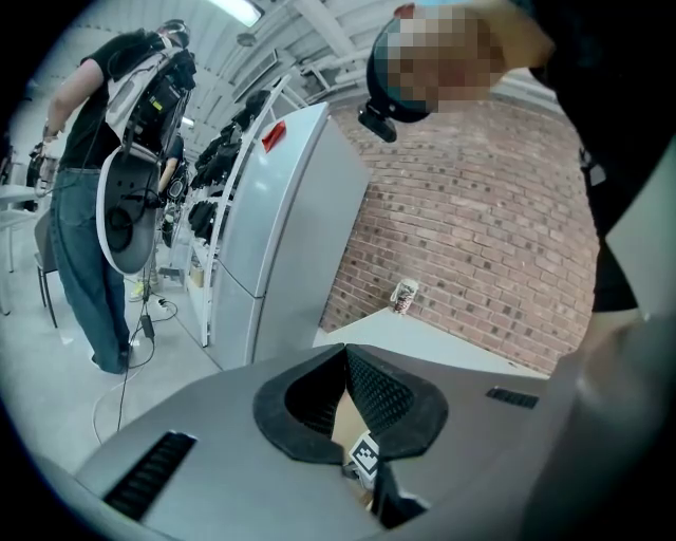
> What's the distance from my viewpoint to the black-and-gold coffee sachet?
No black-and-gold coffee sachet in view, so I can't say.
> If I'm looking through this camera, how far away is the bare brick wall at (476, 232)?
That's 66.0 centimetres.
